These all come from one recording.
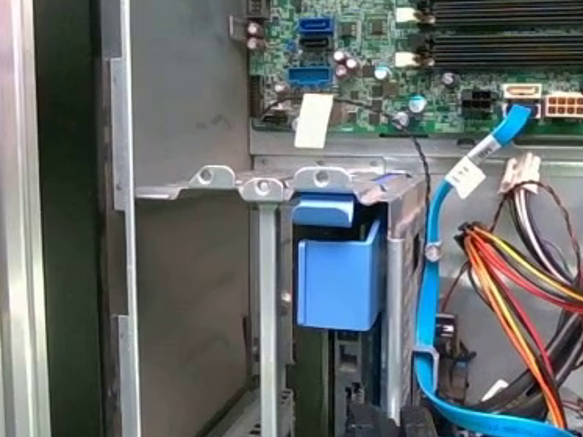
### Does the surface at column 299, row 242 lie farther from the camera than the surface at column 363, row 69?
No

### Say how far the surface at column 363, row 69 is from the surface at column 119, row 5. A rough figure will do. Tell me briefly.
Estimated: 16 cm.

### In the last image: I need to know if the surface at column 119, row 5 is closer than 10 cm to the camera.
No

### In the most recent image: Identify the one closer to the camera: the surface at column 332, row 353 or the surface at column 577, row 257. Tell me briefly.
The surface at column 332, row 353 is closer to the camera.

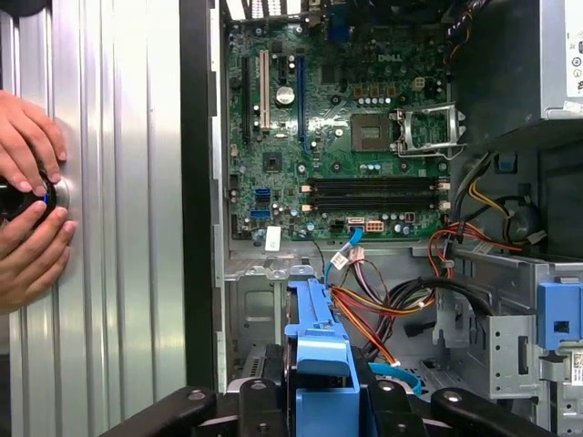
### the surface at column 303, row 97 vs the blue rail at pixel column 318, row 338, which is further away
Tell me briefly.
The surface at column 303, row 97 sits farther back.

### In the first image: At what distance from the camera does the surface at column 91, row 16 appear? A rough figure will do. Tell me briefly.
It's 18 cm away.

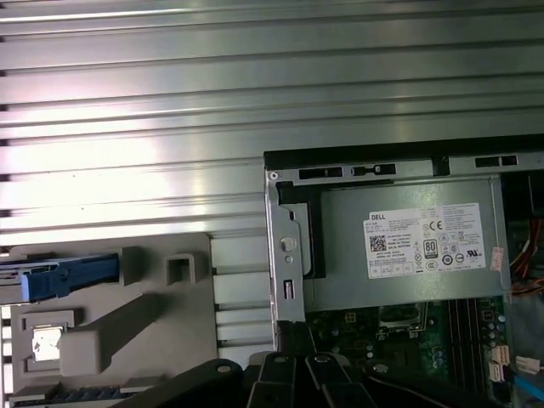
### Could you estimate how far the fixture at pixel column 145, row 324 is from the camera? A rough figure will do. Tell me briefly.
33 cm, roughly.

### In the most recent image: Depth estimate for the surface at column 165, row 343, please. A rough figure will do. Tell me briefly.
The surface at column 165, row 343 sits about 36 cm away.

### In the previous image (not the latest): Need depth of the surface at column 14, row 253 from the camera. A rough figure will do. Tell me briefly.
I'd estimate 38 cm.

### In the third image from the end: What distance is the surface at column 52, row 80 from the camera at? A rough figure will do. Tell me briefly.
Roughly 18 cm.

